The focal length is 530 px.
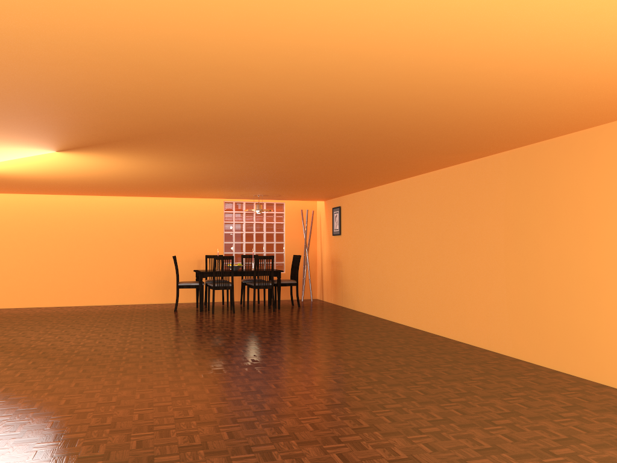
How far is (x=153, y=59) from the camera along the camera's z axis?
231 centimetres

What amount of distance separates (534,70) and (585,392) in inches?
81.6

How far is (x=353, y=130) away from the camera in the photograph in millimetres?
3695

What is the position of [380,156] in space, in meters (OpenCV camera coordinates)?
(0.64, -0.67, 4.74)

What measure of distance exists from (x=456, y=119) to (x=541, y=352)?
77.5 inches

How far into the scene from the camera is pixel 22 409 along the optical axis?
2999 millimetres

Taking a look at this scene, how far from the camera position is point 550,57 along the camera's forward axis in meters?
2.29

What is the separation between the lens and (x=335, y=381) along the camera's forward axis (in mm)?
3622

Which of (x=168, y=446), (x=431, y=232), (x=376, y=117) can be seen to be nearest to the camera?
(x=168, y=446)

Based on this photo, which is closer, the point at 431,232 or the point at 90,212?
the point at 431,232

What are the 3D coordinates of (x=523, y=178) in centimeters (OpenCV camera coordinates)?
(173, -42, 429)

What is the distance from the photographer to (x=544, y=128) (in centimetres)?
363

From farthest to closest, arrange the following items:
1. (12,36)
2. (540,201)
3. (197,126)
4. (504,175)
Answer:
(504,175), (540,201), (197,126), (12,36)

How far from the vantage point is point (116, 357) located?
445 cm

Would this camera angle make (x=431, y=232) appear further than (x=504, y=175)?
Yes

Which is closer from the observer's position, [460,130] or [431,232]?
[460,130]

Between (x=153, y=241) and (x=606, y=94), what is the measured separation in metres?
7.29

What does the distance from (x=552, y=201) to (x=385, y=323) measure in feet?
9.56

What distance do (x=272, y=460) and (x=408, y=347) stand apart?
279 cm

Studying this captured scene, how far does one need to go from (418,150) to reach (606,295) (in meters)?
1.78

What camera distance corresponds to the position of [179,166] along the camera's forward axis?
207 inches

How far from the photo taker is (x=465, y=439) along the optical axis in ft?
8.26

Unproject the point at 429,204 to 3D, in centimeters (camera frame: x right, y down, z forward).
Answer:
(130, -29, 573)
